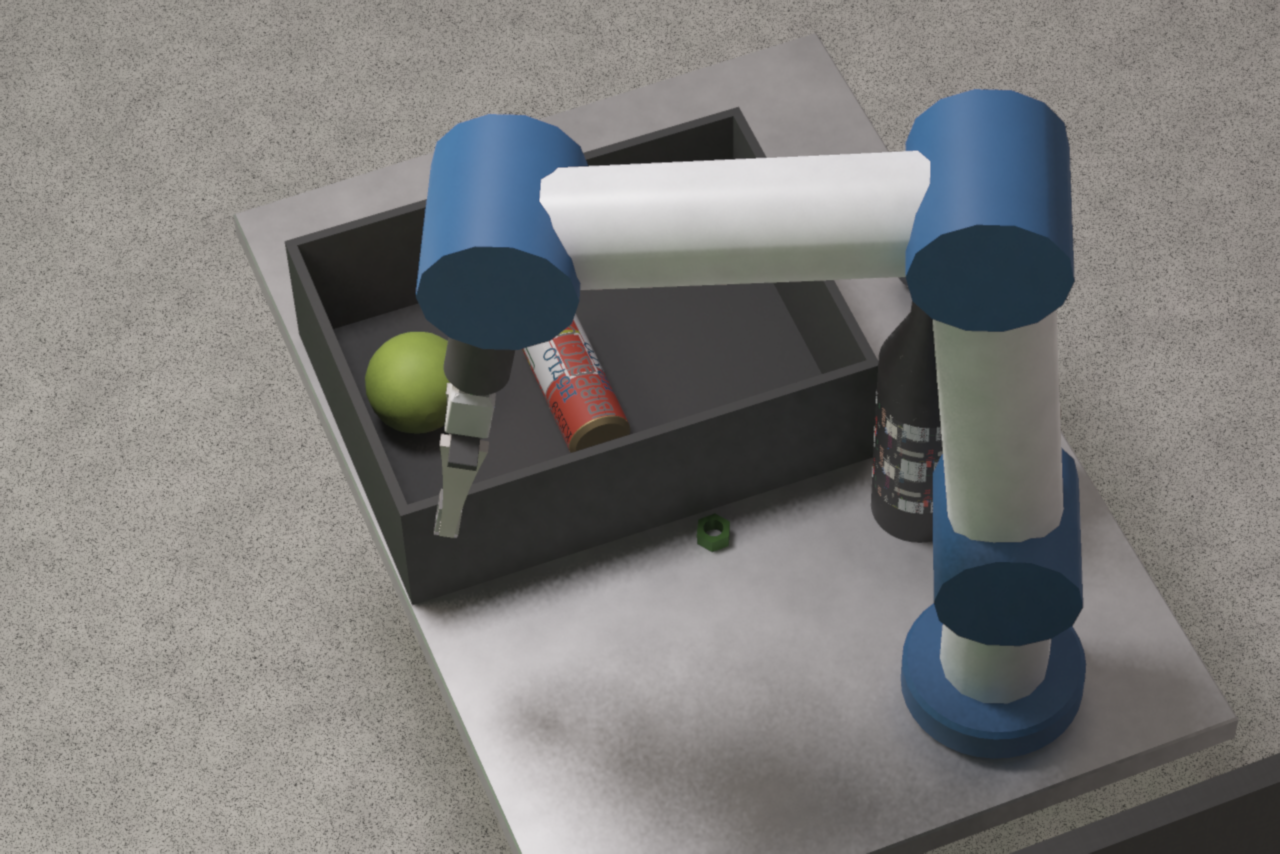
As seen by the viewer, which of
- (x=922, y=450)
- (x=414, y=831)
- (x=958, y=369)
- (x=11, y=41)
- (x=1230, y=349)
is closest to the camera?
(x=958, y=369)

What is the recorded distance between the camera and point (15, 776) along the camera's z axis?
3436mm

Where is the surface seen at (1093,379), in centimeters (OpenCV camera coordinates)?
(48.7, -5.1, 371.6)

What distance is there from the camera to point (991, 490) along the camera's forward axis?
2424 mm

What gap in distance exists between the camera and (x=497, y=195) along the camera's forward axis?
2270 millimetres

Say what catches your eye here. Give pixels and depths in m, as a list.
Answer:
- can (577, 389): 2.806 m

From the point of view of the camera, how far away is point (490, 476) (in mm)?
2820

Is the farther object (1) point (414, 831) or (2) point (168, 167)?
(2) point (168, 167)

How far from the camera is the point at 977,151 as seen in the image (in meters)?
2.214

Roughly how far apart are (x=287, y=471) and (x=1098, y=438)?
0.860 m

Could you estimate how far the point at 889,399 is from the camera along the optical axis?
265.1 cm

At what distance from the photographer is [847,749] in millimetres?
2656

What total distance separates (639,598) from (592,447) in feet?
0.454

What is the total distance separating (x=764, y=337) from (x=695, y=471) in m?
0.198

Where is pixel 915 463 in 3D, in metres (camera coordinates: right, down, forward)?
(0.214, 0.028, 2.692)

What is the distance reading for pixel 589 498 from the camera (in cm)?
272.5

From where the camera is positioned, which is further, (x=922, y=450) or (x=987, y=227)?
(x=922, y=450)

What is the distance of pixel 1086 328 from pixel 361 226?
1170 millimetres
